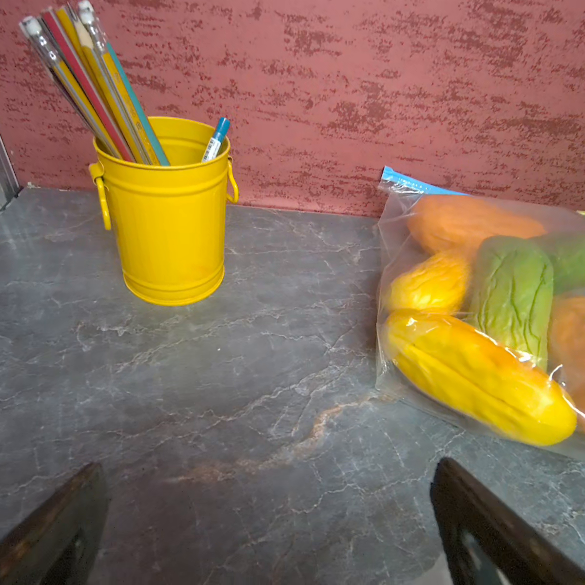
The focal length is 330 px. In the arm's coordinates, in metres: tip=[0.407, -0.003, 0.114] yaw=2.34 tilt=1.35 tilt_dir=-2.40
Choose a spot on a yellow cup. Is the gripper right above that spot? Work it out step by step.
Yellow cup: pixel (170, 217)
Spot straight below the gripper: (243, 572)
Error right in the picture ~ -0.066 m
Error up in the picture ~ 0.167 m
Picture right, in the arm's axes = (cos(yaw), sin(yaw)) = (cos(2.34), sin(2.34)) = (-0.696, 0.718)
Picture up, in the arm's axes = (-sin(yaw), cos(yaw)) = (-0.718, -0.696)
Move = error right * picture right + error up * picture up = -0.066 * (-0.696, 0.718) + 0.167 * (-0.718, -0.696) = (-0.074, -0.164) m
Goal = tip + move = (0.407, -0.003) + (-0.074, -0.164) = (0.333, -0.167) m
Length of the move = sqrt((-0.074)**2 + (-0.164)**2) = 0.180 m
Lined up (within 0.02 m)? 0.180 >= 0.02, so no
